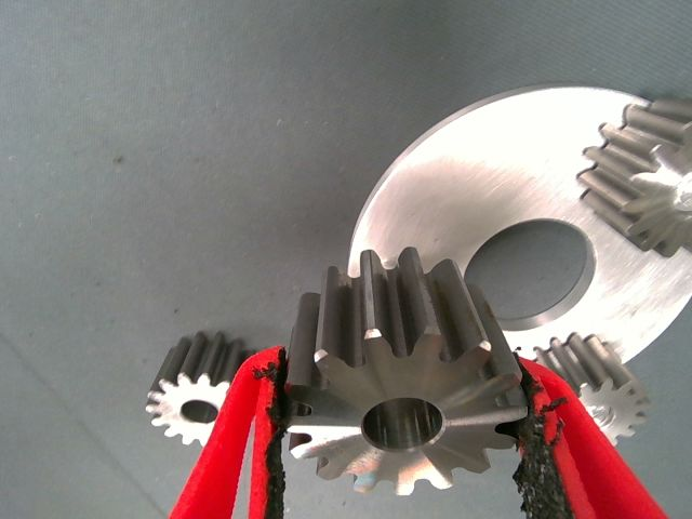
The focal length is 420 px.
(1) Guess how far the surface at (530, 170) is from the lens. Tell me briefly.
Solution: 5.6 inches.
(2) Which one is deeper in the image, the surface at (504, 54) or the gear at (402, 387)? Answer in a sentence.
Solution: The surface at (504, 54) is the more distant one.
(3) Which one is more distant from the lens: the surface at (638, 490) or the surface at (659, 274)? Answer in a sentence.
Solution: The surface at (659, 274) is further away.
(4) Give the depth of the surface at (24, 373) relative to the camera. Tell me briefly.
Solution: About 7.6 inches.
(5) How far away from the viewer does the surface at (518, 304) sit? Answer in a sentence.
Solution: That's 7.1 inches.
(6) What's the camera depth reading for the surface at (217, 304)? Answer in a sentence.
Solution: It's about 7.0 inches away.
